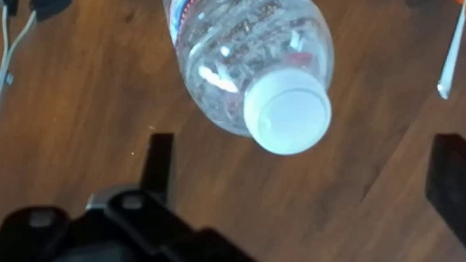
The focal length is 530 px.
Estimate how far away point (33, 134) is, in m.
0.39
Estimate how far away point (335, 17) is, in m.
0.37
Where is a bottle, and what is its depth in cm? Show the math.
Pixel: (248, 26)
Opposite edges: (176, 57), (320, 13)
Apparent size = sqrt((320 - 176)^2 + (57 - 13)^2) = 151 px
Actual size: about 5.9 cm
Depth = focal length * actual size / apparent size = 530 * 5.9 / 151 = 20.7 cm
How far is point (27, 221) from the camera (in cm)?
10.8
